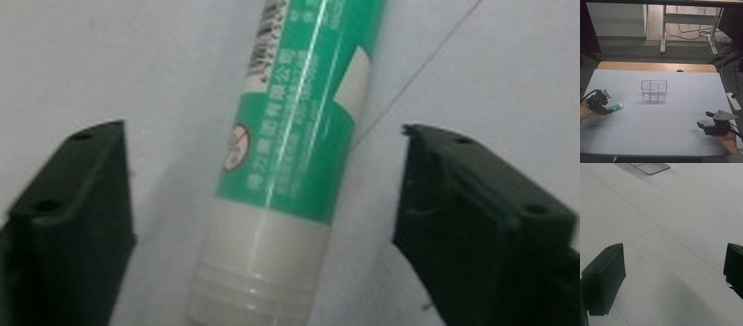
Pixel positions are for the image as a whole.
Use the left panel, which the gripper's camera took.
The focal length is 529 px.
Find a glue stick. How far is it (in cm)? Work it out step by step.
Position in the image: (297, 129)
Endpoints: (235, 114), (350, 144)
Apparent span = √((350 − 235)² + (144 − 114)²) = 119 px
Physical span ≈ 2.3 cm
Depth = focal length × physical span / apparent span = 529 × 2.3 / 119 = 10.2 cm
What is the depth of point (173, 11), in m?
0.123
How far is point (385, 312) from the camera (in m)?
0.120
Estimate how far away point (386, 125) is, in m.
0.120
